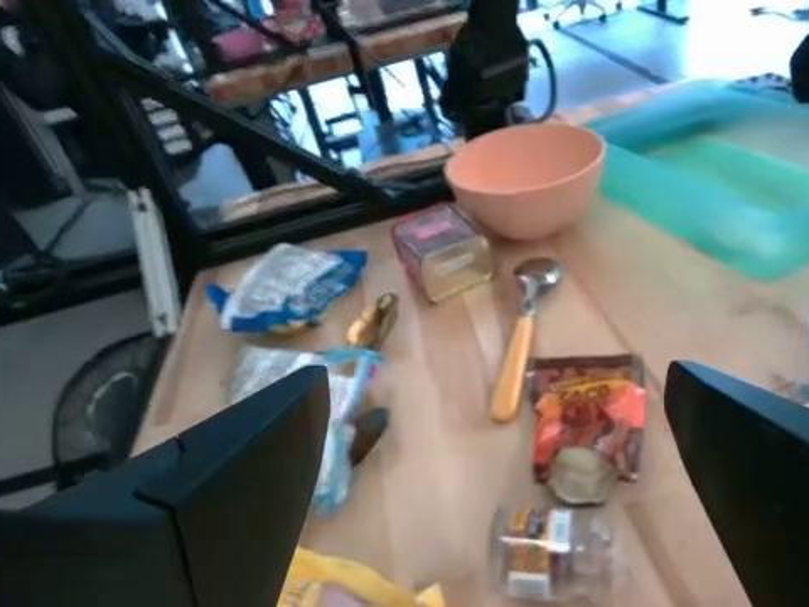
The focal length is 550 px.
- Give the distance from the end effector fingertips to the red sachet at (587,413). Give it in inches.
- Close to 9 in.
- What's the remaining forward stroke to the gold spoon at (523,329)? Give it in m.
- 0.29 m forward.
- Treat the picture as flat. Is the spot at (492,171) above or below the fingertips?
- In the picture, the spot at (492,171) is above the fingertips.
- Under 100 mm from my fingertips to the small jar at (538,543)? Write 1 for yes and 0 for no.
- 0
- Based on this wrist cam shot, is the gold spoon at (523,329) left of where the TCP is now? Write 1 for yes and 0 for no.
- 0
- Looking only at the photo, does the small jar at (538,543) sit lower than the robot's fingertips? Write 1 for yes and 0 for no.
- 1.
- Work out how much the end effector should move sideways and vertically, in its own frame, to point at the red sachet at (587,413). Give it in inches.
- Aligning the claw with the red sachet at (587,413) in the gripper's frame takes 3 in right and 5 in down.
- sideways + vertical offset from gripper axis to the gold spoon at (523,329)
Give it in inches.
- Move the gripper 1 in right and 4 in down.
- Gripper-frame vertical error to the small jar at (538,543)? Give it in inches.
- The TCP, moving up or down in the gripper frame to center on the small jar at (538,543), needs to go 5 in down.
